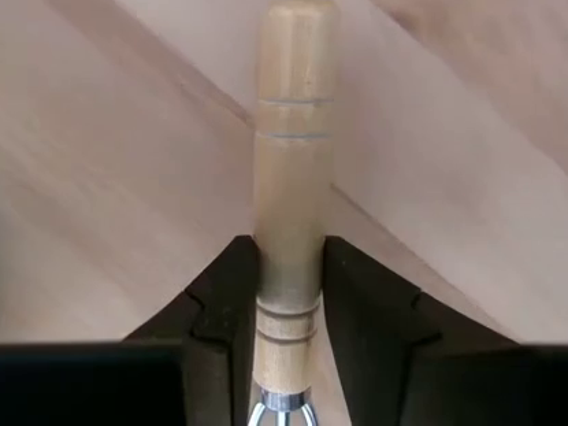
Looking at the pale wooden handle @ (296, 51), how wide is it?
Probably around 0.6 in.
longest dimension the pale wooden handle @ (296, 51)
Best guess, 3.5 in.
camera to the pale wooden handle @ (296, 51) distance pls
3.5 in from the camera.
